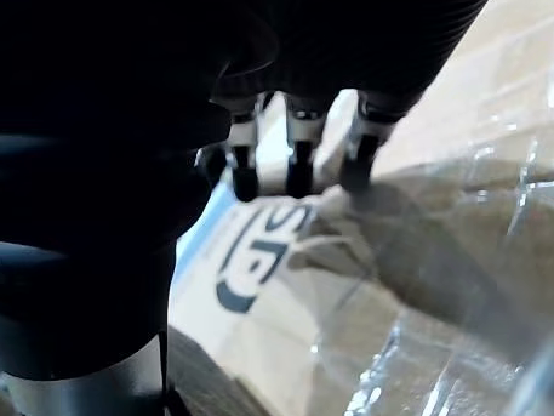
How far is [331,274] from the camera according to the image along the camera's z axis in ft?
0.439

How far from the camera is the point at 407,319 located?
10.2 centimetres

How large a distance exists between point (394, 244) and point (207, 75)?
0.087 m

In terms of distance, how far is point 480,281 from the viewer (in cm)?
9.5

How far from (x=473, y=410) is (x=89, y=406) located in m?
0.080

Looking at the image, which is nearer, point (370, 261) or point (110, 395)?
point (110, 395)

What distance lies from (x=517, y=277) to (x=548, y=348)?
18 mm

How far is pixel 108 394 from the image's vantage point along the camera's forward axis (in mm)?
69

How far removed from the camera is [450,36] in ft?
0.235

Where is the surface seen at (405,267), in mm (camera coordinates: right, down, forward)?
(39, 18, 113)

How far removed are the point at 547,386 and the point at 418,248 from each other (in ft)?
0.159

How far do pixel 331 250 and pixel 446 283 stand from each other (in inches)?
1.90

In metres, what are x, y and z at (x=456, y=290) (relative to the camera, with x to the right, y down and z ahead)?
(0.046, 0.022, 0.097)

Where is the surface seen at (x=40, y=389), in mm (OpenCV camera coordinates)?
(-44, 34, 64)

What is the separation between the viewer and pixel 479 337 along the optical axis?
3.41 inches

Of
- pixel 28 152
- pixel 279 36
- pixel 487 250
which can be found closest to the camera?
pixel 28 152

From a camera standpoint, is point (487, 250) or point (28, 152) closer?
point (28, 152)

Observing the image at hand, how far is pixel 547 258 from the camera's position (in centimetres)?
8.7

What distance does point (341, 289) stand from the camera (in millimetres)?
127

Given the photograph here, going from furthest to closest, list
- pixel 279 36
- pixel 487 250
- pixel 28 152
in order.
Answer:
pixel 487 250
pixel 279 36
pixel 28 152

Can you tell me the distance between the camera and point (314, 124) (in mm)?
119
